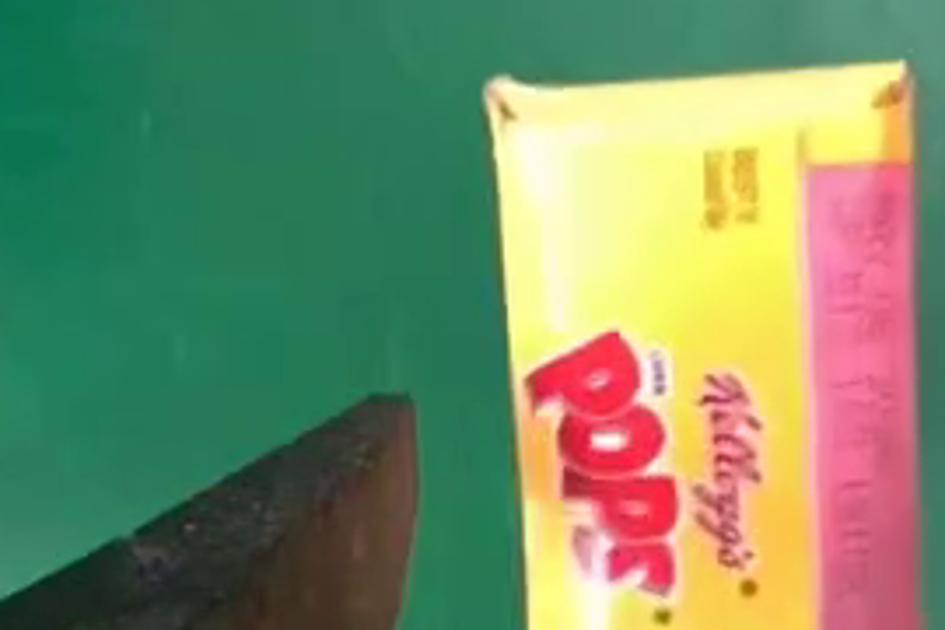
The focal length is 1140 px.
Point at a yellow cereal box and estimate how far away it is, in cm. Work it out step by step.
Location: (708, 197)
Edges: (518, 448), (916, 430)
Apparent size = sqrt((916 - 518)^2 + (448 - 430)^2) = 398 px
Physical size ≈ 3.8 cm
Distance = focal length * physical size / apparent size = 1140 * 3.8 / 398 = 10.9 cm
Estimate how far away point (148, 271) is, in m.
0.239
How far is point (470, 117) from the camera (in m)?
0.230
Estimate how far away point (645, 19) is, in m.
0.226
